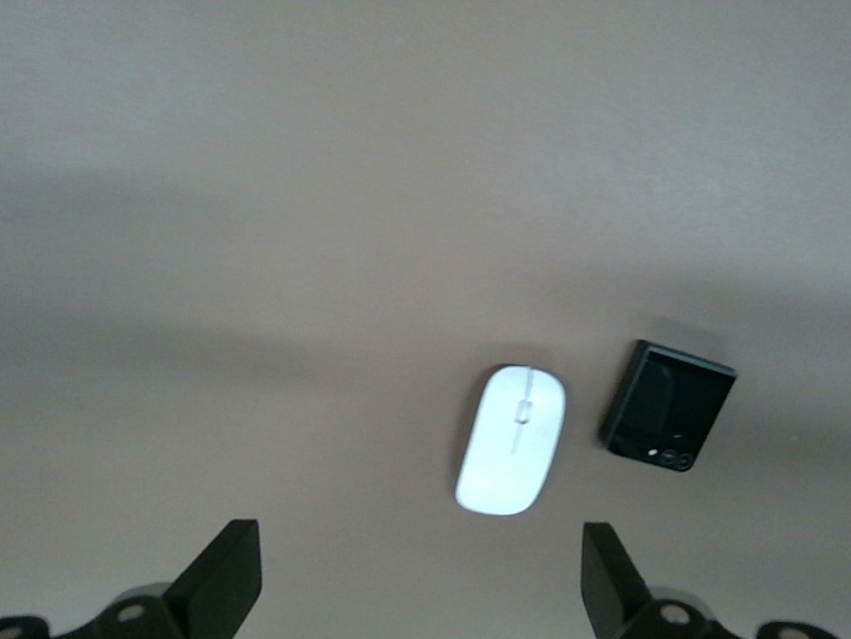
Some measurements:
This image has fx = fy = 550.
How far off is the mouse from the hand's fingertips? Answer: Around 8.0 in to the mouse.
